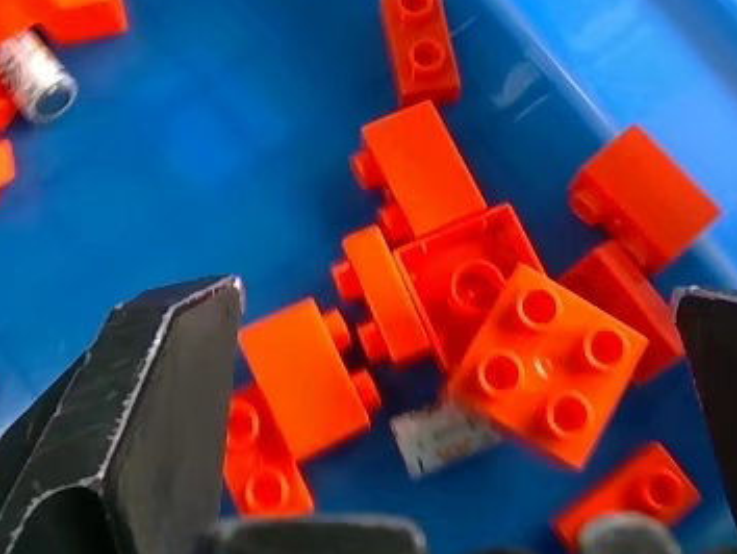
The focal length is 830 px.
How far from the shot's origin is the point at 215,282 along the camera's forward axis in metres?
0.10

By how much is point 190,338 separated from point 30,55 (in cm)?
14.4

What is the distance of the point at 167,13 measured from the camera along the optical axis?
20.9 centimetres

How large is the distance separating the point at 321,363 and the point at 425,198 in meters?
0.04

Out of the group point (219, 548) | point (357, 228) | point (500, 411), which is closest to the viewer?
point (219, 548)

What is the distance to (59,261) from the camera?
0.623ft

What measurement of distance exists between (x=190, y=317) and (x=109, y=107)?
0.443 ft

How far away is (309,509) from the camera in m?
0.17

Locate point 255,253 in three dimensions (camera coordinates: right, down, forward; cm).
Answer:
(-2.6, -0.5, 19.0)

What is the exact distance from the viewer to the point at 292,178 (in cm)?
19.5

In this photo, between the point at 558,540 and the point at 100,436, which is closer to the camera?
the point at 100,436

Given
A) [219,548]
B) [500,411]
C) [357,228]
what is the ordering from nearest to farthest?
[219,548]
[500,411]
[357,228]

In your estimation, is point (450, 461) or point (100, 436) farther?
point (450, 461)

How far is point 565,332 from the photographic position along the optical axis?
0.16 metres

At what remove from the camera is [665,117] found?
180 mm

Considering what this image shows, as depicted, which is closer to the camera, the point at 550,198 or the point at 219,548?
the point at 219,548

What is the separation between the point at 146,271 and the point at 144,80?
50 millimetres

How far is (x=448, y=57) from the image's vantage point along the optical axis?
195 mm

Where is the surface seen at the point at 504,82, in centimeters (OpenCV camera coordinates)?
(3.4, -4.8, 20.0)

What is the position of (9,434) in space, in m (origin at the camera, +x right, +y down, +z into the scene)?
(-0.028, 0.012, 0.065)

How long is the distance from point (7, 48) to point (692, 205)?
16.1 centimetres

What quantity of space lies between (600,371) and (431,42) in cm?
8.8

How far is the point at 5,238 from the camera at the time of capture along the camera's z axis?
0.628 feet
